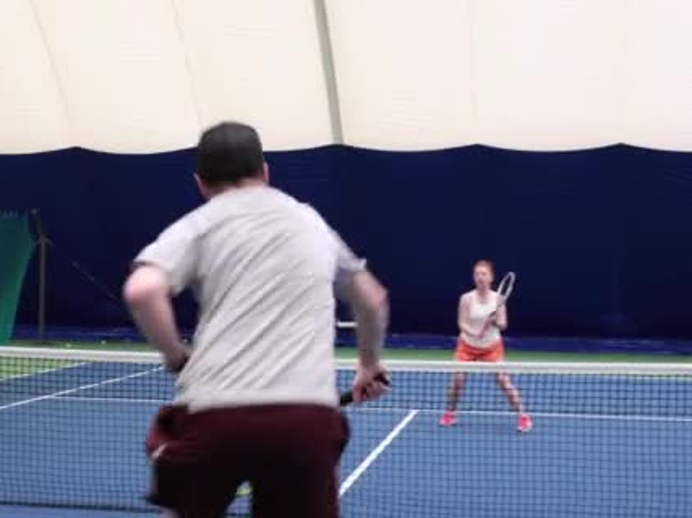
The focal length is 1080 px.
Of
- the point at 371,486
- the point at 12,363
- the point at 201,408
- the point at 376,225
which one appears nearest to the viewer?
the point at 201,408

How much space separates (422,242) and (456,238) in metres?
0.45

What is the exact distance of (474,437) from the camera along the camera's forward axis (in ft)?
23.7

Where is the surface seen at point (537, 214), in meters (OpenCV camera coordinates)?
(2.39, -0.56, 13.63)

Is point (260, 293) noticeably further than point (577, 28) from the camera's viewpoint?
No

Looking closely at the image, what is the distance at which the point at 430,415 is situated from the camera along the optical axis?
326 inches

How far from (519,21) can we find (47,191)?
6.83 m

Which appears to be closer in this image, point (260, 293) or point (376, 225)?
point (260, 293)

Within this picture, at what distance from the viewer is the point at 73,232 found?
15.0 m

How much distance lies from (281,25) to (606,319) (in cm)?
564

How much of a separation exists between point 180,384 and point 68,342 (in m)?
13.1

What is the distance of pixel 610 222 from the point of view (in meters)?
13.5

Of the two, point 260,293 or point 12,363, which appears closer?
point 260,293

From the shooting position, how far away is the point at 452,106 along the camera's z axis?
13088mm

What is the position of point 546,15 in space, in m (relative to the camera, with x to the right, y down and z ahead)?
(2.25, -2.73, 12.19)

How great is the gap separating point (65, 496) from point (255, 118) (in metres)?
8.87

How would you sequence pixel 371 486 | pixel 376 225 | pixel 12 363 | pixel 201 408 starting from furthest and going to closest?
pixel 376 225, pixel 12 363, pixel 371 486, pixel 201 408

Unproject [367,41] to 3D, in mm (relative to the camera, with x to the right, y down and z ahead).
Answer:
(244, -2542, 12586)

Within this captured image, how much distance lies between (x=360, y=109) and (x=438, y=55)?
1.27 m

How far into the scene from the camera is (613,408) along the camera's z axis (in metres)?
8.70

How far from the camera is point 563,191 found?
44.0 ft

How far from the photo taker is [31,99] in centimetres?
1409

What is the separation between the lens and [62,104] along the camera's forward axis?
14.1 m
